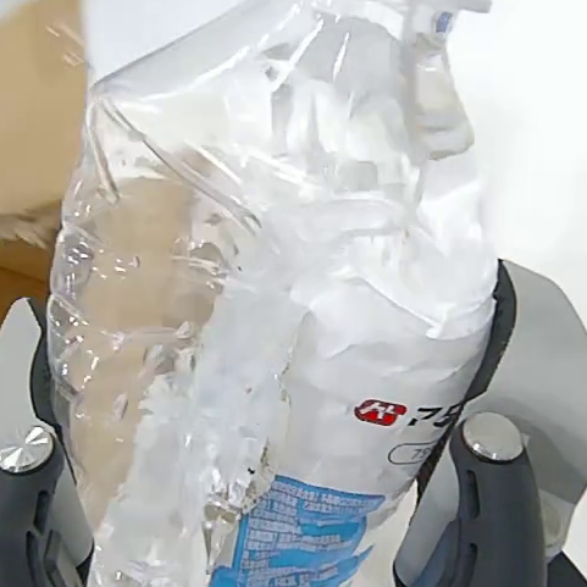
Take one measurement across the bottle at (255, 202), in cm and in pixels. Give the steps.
True size ≈ 6.5 cm
Endpoints: (73, 182), (485, 228)
Size in pixels = √((485 − 73)² + (228 − 182)²) = 415 px
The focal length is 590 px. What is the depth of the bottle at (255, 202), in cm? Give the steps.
Depth = focal length × true size ÷ size in pixels = 590 × 6.5 ÷ 415 = 9.2 cm
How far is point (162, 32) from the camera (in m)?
2.010
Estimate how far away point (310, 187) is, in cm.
8.3
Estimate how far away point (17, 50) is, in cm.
35.4
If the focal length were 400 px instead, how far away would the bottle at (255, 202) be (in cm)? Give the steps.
Depth = focal length × true size ÷ size in pixels = 400 × 6.5 ÷ 415 = 6.3 cm
